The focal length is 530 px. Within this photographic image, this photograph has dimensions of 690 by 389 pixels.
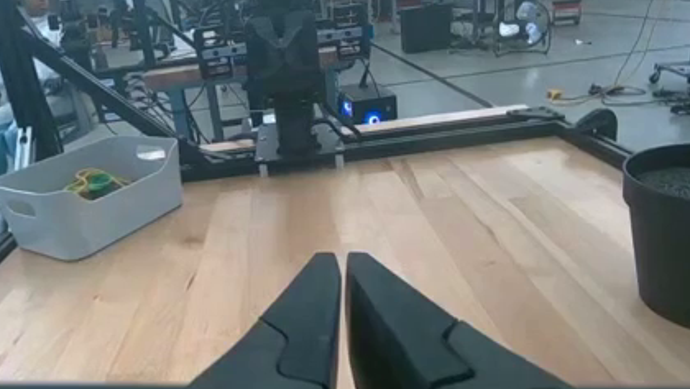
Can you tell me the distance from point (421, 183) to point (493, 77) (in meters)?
4.164

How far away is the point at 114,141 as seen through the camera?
0.685m

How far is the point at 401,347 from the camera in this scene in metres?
0.071

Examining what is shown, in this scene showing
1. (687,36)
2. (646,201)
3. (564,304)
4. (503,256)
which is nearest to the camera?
(646,201)

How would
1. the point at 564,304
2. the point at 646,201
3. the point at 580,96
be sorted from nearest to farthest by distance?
the point at 646,201, the point at 564,304, the point at 580,96

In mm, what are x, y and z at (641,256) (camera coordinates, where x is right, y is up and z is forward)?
(208, -44, 399)

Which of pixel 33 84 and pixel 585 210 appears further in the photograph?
pixel 33 84

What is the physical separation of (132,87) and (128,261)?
1.614 metres

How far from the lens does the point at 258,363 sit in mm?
63

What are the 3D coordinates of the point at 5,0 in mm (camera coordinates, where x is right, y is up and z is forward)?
(-422, 242, 624)

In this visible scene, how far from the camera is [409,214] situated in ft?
1.936

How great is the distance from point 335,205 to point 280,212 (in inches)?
2.58

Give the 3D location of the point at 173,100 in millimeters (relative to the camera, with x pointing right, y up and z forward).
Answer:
(-650, 354, 1967)

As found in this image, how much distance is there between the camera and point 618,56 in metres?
4.894

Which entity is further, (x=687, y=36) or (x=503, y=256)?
(x=687, y=36)

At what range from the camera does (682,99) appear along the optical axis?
3.968 metres

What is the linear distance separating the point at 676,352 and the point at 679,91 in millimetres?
4562

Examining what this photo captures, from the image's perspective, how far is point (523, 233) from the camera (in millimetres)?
525

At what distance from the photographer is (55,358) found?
1.272 ft

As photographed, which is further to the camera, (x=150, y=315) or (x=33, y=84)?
(x=33, y=84)

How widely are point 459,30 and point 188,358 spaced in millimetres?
5006

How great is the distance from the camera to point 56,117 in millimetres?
717

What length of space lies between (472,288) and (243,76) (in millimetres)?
372
